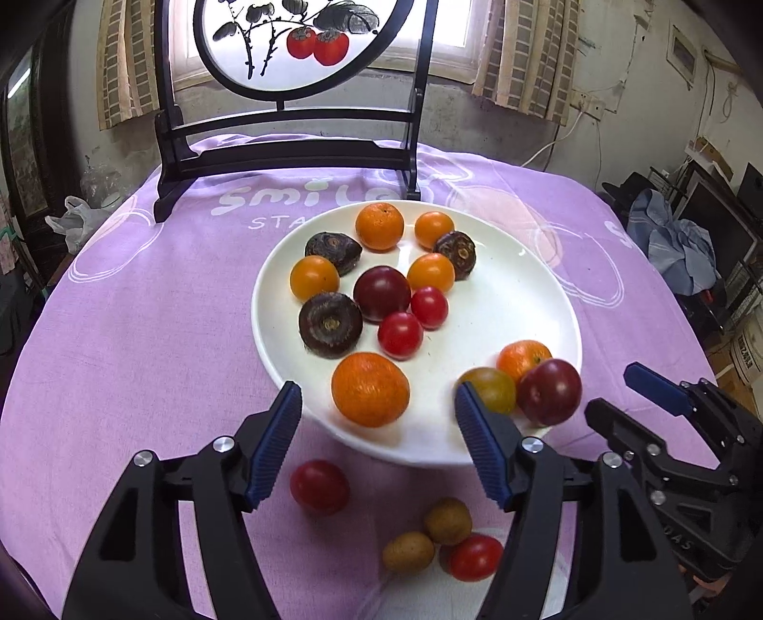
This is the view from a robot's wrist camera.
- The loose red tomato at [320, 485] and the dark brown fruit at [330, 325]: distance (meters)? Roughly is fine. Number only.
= 0.10
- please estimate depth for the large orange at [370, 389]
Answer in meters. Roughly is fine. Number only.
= 0.15
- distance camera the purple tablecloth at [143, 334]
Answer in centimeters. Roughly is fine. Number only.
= 19
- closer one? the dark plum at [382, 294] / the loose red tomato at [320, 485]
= loose red tomato
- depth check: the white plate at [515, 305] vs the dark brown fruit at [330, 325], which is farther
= white plate
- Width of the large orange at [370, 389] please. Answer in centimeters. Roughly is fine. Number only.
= 4
